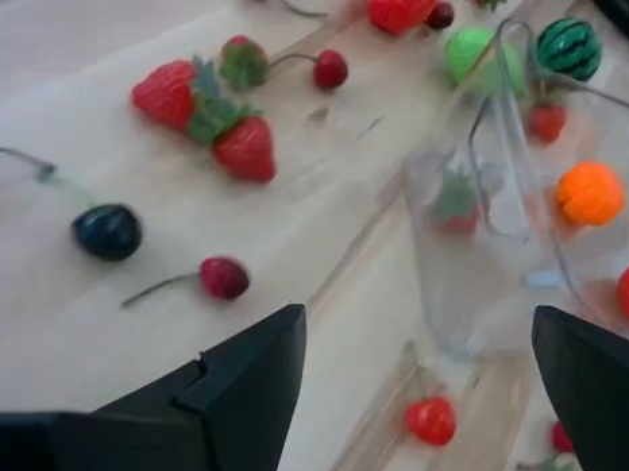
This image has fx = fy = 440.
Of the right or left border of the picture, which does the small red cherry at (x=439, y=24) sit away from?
left
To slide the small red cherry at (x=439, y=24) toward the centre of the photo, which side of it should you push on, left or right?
right
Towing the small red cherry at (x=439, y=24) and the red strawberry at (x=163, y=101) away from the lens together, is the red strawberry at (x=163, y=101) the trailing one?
yes
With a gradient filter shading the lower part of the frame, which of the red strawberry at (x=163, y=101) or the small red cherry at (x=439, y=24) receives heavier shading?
the red strawberry
